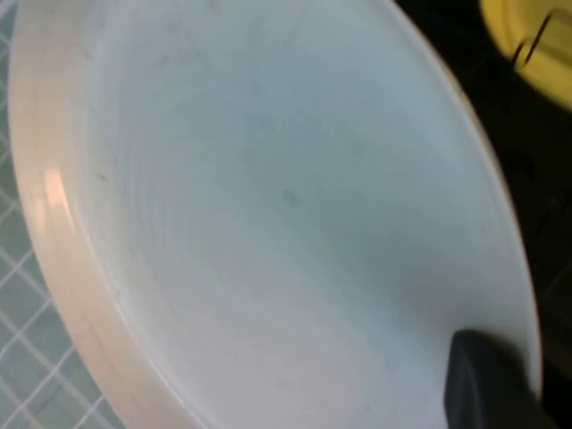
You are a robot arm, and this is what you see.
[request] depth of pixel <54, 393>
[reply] Roughly 46.3 cm
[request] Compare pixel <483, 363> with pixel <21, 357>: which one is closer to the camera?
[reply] Pixel <483, 363>
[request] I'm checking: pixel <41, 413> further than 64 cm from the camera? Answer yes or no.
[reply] No
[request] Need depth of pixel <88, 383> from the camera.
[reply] Roughly 46.3 cm
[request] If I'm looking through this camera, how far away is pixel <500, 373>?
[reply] Roughly 9.3 cm
